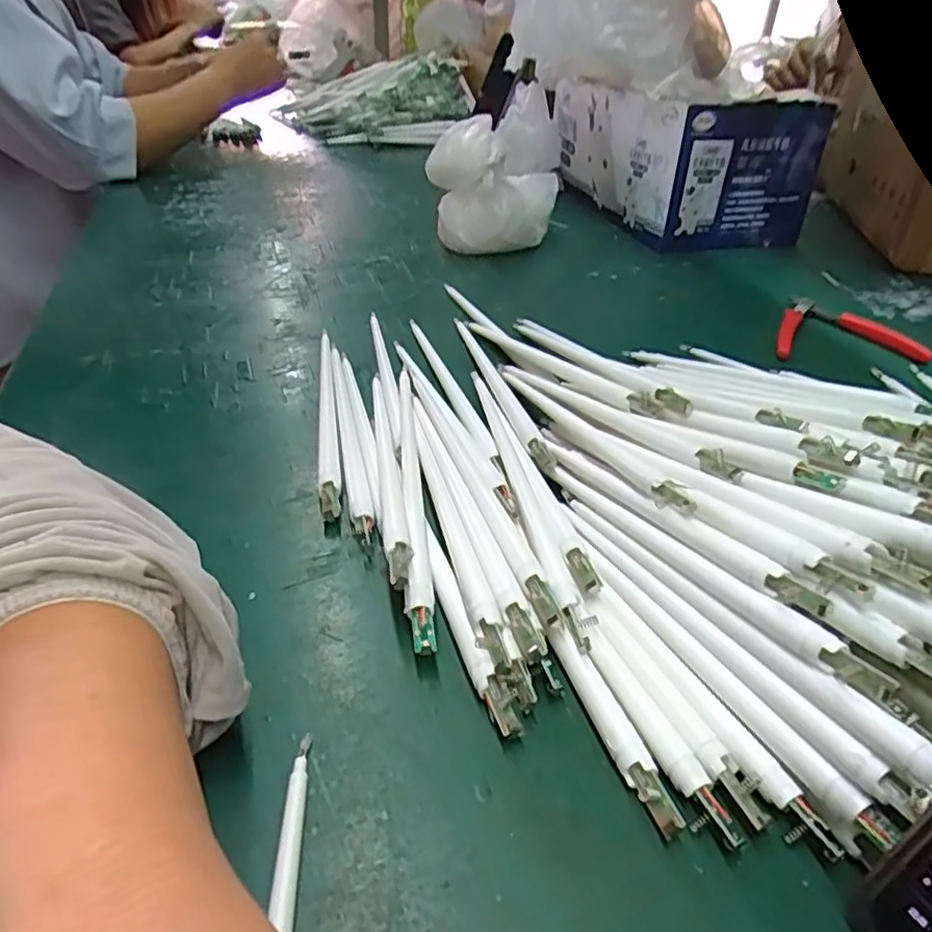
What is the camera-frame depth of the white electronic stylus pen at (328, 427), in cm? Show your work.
Opposite edges: (327, 333), (325, 523)
Actual size across the view ≈ 11.3 cm
Apparent size = √((327 - 325)² + (523 - 333)²) = 190 px
Focal length ≈ 680 px
Distance = focal length · actual size / apparent size = 680 · 11.3 / 190 = 40.4 cm
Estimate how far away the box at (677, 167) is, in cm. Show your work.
Opposite edges: (553, 115), (830, 132)
Actual size across the view ≈ 30.7 cm
Apparent size = √((830 - 553)² + (132 - 115)²) = 278 px
Distance = focal length · actual size / apparent size = 680 · 30.7 / 278 = 75.1 cm
